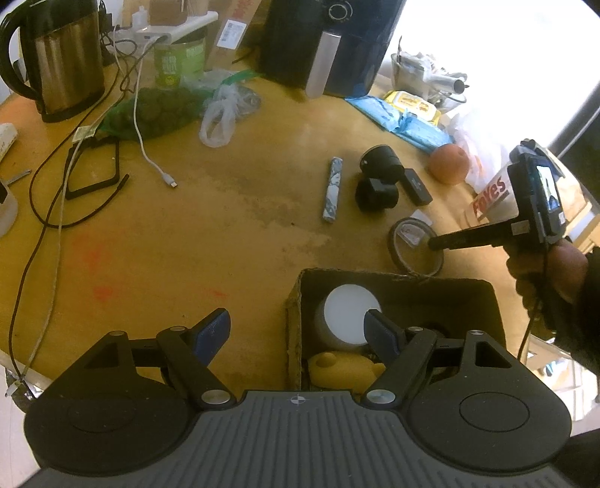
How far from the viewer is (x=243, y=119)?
411 millimetres

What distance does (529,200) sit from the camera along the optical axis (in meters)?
0.18

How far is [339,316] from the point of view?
21.6 cm

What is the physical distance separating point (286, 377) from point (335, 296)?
0.308 feet

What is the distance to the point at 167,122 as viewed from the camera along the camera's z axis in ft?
1.13

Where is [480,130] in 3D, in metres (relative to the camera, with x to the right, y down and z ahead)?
(0.373, -0.243, 0.438)

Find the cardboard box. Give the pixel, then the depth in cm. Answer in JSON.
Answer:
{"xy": [294, 319], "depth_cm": 21.6}

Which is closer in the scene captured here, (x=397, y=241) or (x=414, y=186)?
(x=397, y=241)

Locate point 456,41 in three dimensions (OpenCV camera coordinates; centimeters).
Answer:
(48.4, -63.6, 56.4)

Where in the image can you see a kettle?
[64,64]

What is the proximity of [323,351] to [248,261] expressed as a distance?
0.406ft

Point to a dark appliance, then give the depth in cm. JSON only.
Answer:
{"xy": [326, 45], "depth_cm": 36.5}

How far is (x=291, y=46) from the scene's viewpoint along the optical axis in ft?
1.36

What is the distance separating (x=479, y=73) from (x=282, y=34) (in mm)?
688

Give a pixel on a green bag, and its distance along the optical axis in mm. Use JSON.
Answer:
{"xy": [161, 113], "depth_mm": 330}

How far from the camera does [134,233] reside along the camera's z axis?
274 millimetres

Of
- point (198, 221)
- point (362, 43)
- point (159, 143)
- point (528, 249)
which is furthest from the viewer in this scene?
point (362, 43)

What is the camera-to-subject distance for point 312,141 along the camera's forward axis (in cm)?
42.1

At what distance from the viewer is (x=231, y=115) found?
15.22 inches

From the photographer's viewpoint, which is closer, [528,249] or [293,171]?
[528,249]

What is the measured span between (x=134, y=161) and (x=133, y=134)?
5.1cm
